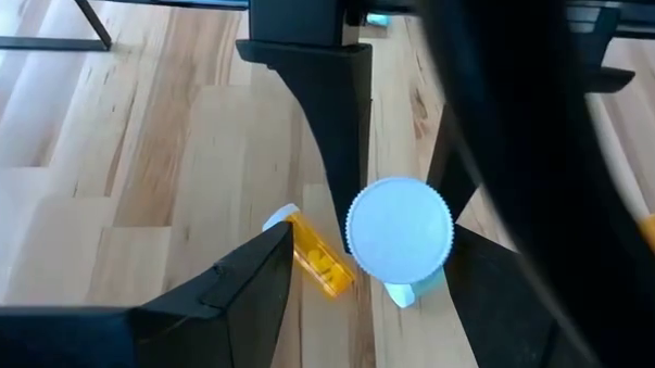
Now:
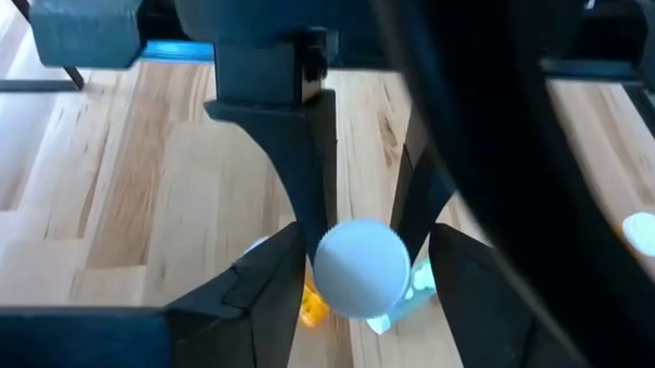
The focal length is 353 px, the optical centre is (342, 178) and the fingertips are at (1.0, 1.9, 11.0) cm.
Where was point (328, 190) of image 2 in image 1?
[363, 147]
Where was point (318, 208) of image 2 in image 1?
[352, 167]
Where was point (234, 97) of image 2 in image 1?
[268, 36]
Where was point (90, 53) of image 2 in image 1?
out of view
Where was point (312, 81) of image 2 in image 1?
[353, 26]
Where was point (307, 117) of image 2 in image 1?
[349, 58]
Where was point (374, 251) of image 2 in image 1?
[410, 214]
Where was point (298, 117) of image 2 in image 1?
[339, 56]
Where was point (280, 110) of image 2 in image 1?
[319, 48]
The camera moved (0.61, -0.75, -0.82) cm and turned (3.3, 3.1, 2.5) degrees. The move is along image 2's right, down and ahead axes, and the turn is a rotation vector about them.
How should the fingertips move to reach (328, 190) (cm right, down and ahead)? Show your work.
Same point in image 1: (363, 147)
Lens distortion: small
With the camera's turn undone = (363, 147) rotated by (-3.3, -3.1, -2.5) degrees = (343, 167)
Shift in y = 167 - 190 = -23 px
Pixels from centre = 167 - 178 = -11 px
Depth = (focal length × move down - pixels from centre × move ahead) / shift = (353 × (-0.75) - (-11) × (-0.82)) / (-23) = (-264.75 - 9.02) / (-23) = -273.77 / (-23) = 11.9 cm
Right of the camera = (x - centre x) × depth / focal length = (328 - 342) × 11.9 / 353 = -0.5 cm
Down from the camera = (y - centre y) × depth / focal length = (190 - 178) × 11.9 / 353 = 0.4 cm
Offset = (right, down, depth) - fingertips = (-0.5, 0.4, 11.9) - (1.0, 1.9, 11.0) = (-1.5, -1.5, 0.9) cm
Would the fingertips close on that exact spot? maybe
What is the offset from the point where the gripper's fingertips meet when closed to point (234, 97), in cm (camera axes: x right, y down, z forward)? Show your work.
Same point in image 1: (268, 36)
Lens distortion: small
With the camera's turn undone = (268, 36) rotated by (-3.3, -3.1, -2.5) degrees = (244, 61)
Shift in y = 61 - 97 = -36 px
Pixels from centre = 61 - 178 = -117 px
Depth = (focal length × move down - pixels from centre × move ahead) / shift = (353 × (-0.75) - (-117) × (-0.82)) / (-36) = (-264.75 - 95.94) / (-36) = -360.69 / (-36) = 10.0 cm
Right of the camera = (x - centre x) × depth / focal length = (234 - 342) × 10.0 / 353 = -3.1 cm
Down from the camera = (y - centre y) × depth / focal length = (97 - 178) × 10.0 / 353 = -2.3 cm
Offset = (right, down, depth) - fingertips = (-3.1, -2.3, 10.0) - (1.0, 1.9, 11.0) = (-4.1, -4.2, -1.0) cm
Would the fingertips close on that exact spot? no
